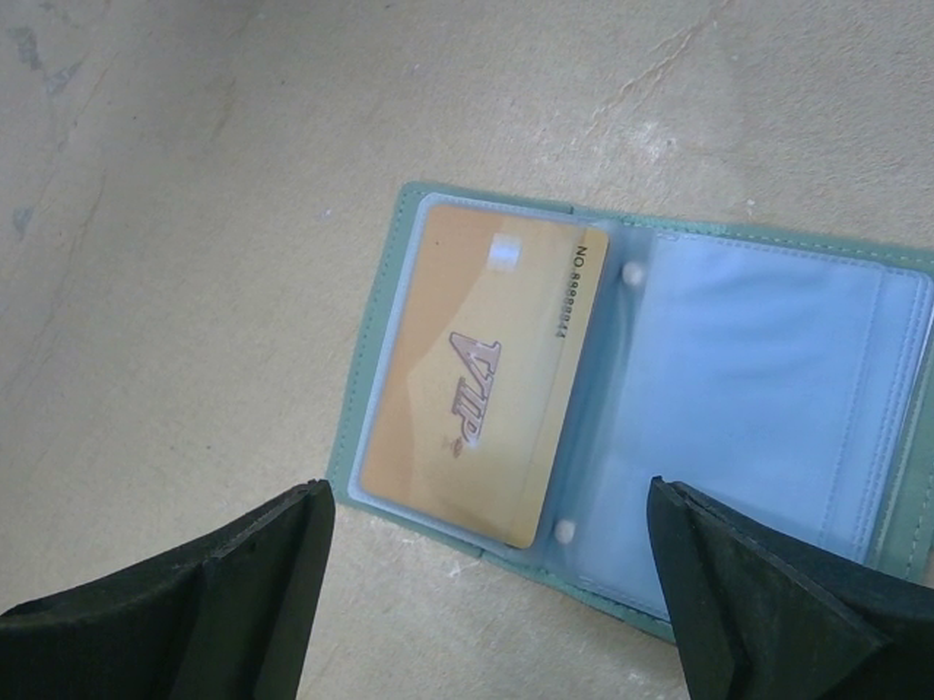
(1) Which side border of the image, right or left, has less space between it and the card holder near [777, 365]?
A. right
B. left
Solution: A
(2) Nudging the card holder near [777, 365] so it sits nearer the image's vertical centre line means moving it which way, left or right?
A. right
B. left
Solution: B
